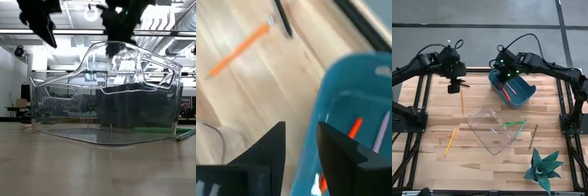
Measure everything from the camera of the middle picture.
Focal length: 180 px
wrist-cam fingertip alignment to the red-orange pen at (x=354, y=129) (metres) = right 0.109 and down 0.104
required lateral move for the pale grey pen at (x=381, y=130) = right
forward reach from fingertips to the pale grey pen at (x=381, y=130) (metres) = 0.170
